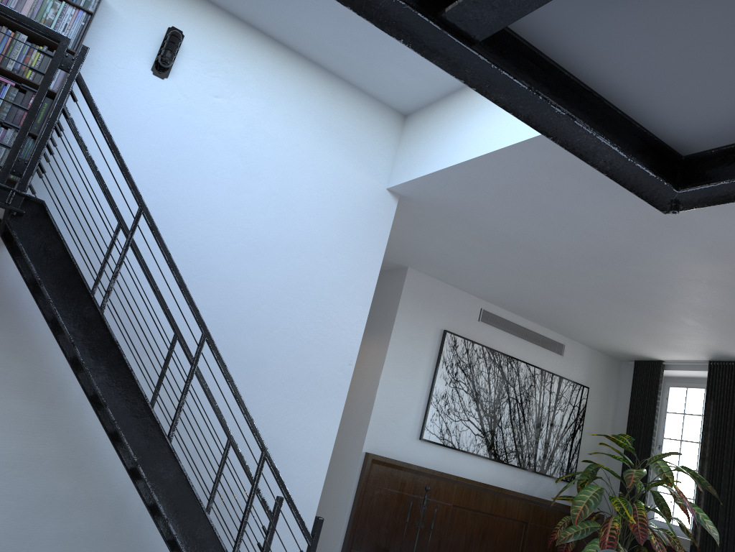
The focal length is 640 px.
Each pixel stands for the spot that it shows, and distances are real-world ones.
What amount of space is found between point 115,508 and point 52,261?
1.74 metres

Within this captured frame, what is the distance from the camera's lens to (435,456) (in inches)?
284

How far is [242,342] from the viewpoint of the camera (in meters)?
4.49

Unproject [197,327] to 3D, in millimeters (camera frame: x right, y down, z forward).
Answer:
(-1162, 524, 4336)

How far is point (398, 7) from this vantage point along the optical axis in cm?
92

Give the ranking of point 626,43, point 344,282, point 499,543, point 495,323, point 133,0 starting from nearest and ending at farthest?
point 626,43 < point 133,0 < point 344,282 < point 499,543 < point 495,323

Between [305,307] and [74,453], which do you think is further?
[305,307]

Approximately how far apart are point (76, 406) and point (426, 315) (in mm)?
4278

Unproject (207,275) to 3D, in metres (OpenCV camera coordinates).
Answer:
(-1.11, 0.17, 4.41)

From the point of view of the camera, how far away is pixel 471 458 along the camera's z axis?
7488 millimetres

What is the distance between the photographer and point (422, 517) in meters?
6.61

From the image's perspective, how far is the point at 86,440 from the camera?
3898 millimetres

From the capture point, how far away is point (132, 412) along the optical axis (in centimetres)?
326

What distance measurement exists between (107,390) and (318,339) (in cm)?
186

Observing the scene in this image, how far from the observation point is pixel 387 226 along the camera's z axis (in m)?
5.26

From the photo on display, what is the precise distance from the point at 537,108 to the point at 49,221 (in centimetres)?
279

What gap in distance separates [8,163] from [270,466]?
208cm

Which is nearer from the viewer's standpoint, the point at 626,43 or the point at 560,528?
the point at 626,43

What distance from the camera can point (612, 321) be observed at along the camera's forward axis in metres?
7.30

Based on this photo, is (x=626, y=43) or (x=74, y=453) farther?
(x=74, y=453)

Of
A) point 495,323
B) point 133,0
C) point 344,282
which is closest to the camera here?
point 133,0

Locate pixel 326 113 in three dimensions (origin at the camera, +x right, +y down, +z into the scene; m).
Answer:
(-0.32, -1.09, 5.08)

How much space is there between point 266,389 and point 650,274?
11.4ft
